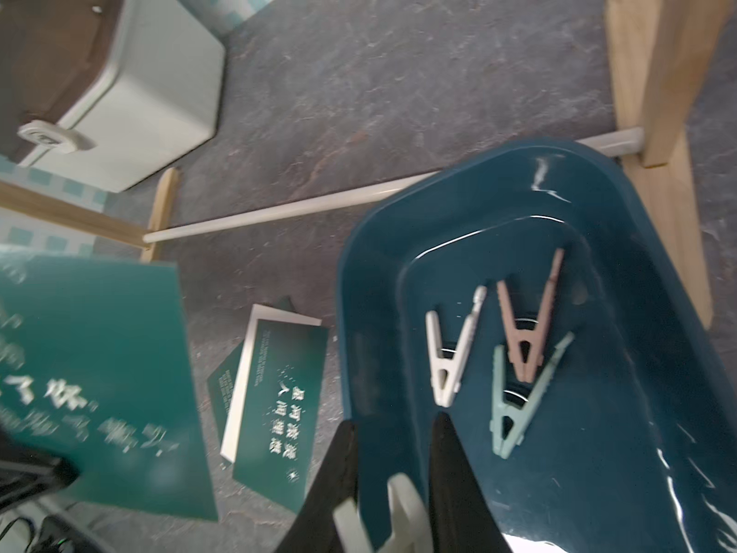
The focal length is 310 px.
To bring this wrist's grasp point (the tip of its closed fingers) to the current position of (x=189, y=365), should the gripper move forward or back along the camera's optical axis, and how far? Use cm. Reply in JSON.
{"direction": "forward", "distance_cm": 4.0}

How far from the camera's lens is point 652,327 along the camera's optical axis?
142mm

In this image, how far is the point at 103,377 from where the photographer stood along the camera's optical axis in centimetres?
14.2

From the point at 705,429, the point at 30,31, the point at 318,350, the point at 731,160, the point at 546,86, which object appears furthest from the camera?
the point at 30,31

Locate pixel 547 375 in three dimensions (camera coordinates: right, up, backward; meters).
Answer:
(0.107, -0.055, -0.179)

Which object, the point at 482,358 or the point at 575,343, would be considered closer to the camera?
the point at 575,343

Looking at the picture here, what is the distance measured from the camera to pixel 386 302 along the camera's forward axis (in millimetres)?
231

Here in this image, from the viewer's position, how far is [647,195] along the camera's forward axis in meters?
0.171

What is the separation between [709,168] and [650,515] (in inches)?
7.03

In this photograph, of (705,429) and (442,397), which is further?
(442,397)

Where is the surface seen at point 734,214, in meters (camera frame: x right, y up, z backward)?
(0.200, 0.031, -0.155)

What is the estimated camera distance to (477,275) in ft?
0.716

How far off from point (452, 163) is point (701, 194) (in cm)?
15.7

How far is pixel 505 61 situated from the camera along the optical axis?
0.246 metres

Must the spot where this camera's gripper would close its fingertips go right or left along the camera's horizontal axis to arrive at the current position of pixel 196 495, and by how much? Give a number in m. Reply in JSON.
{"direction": "left", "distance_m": 0.101}

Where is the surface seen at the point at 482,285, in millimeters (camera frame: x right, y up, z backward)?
(81, -5, -215)

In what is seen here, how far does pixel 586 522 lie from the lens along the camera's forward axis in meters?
0.162

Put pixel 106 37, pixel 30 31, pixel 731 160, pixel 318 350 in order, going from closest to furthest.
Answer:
pixel 731 160 < pixel 318 350 < pixel 30 31 < pixel 106 37

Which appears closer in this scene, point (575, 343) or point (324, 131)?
point (575, 343)

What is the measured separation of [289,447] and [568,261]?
26.6 cm

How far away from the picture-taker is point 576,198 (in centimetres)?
17.5

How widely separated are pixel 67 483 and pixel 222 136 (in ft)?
1.375

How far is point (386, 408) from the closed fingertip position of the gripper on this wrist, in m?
0.111

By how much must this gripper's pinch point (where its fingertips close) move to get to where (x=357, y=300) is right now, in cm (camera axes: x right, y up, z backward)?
(-1.8, 3.4, -11.4)

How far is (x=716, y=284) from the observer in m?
0.153

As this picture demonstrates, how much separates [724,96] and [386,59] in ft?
0.885

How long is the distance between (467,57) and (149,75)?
39.2 centimetres
